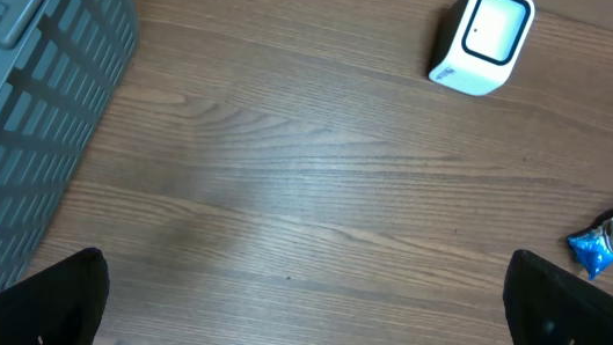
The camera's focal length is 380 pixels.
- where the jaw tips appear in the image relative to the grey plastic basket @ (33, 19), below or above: below
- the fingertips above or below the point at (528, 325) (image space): above
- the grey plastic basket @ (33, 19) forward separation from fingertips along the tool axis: 12.6 centimetres
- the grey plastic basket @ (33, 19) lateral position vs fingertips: left: 13.6 centimetres
